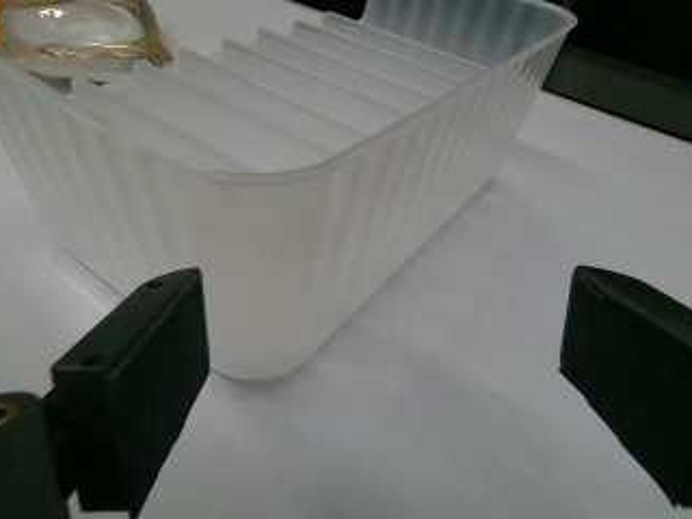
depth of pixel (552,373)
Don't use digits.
One hundred eighty-five millimetres.
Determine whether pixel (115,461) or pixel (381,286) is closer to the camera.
Pixel (115,461).
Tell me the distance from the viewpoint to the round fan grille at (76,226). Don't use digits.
Not found.
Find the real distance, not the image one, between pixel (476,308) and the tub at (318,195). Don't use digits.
One hundred twenty-five millimetres.
